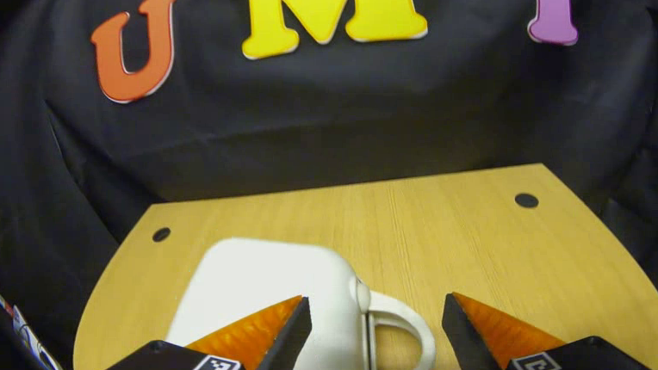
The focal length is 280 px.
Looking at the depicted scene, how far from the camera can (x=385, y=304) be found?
23.1cm

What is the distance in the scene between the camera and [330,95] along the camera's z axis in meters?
0.465

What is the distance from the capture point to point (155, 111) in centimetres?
50.0

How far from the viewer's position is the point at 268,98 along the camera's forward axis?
18.77 inches

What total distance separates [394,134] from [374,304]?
36.9cm

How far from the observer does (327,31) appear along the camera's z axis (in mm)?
398

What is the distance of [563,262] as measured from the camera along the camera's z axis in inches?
12.05

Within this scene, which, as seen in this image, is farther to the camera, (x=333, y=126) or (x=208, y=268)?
(x=333, y=126)

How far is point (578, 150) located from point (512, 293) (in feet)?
1.567

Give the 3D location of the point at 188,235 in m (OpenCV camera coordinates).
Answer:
(-0.322, 0.124, 0.548)

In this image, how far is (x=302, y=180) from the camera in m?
0.580

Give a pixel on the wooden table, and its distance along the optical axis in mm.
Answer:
(435, 234), 437 mm

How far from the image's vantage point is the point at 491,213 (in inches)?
17.68

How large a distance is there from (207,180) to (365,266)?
421mm

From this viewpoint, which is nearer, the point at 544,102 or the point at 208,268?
the point at 208,268

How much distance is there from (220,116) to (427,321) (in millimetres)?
536

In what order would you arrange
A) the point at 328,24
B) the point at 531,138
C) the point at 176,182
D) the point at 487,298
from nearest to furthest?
the point at 487,298 < the point at 328,24 < the point at 531,138 < the point at 176,182

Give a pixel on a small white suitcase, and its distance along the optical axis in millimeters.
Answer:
(332, 343), 174 millimeters

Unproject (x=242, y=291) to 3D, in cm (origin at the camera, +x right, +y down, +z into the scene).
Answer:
(-8.3, 10.8, 22.3)
